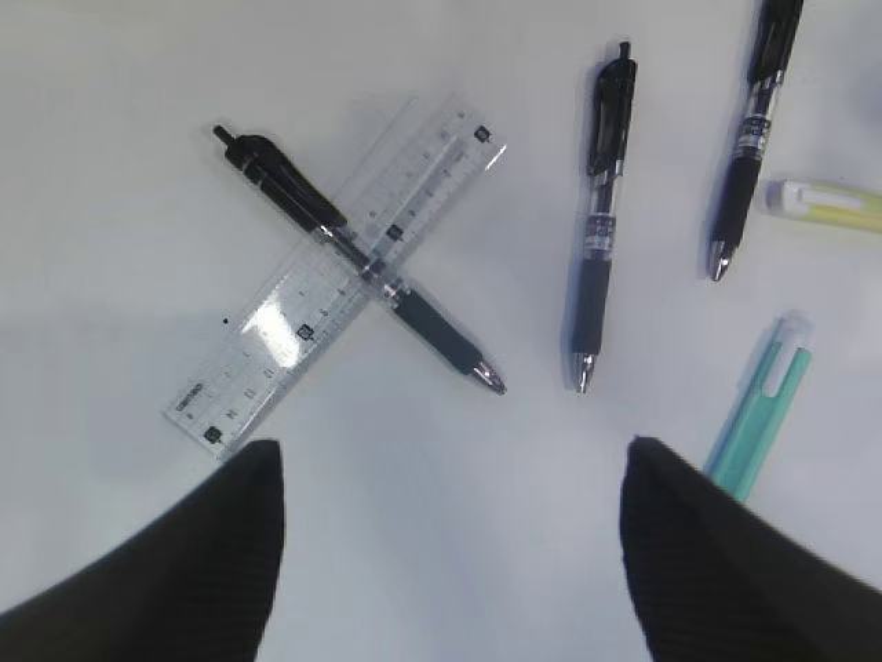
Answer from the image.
sideways offset of the mint-green pen at (762, 413) from fingertips (metres; use signs: + is right)	0.129
sideways offset of the pale yellow knife at (826, 204) from fingertips (metres; use signs: + is right)	0.161
sideways offset of the black pen at (427, 320) from fingertips (metres; use signs: + is right)	-0.009
TCP to the mint-green pen at (762, 413) along tool axis (metres)	0.147
